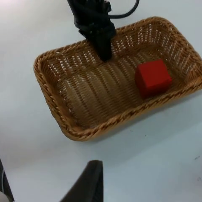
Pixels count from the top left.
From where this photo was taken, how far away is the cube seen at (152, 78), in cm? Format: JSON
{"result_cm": 48.3}
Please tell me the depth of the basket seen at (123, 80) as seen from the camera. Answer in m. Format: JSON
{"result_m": 0.547}
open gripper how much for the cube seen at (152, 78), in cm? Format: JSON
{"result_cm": 7.2}
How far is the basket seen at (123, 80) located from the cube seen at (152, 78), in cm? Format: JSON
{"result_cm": 8.3}
